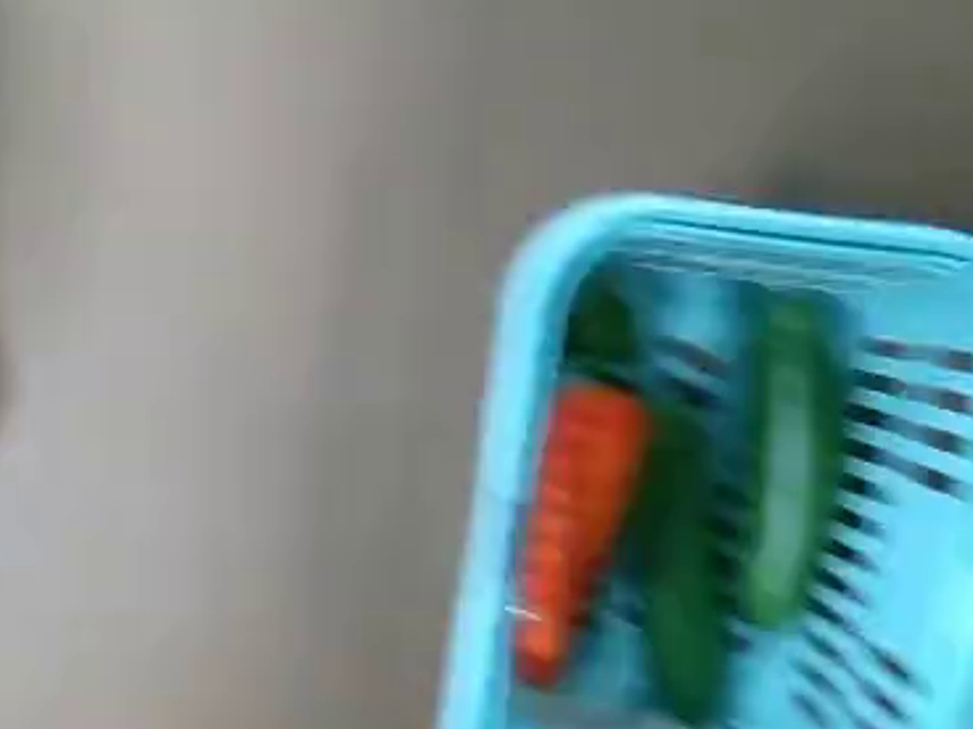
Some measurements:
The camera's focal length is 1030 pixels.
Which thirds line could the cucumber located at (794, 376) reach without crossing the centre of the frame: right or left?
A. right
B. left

A

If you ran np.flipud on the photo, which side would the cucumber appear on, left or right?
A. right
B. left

A

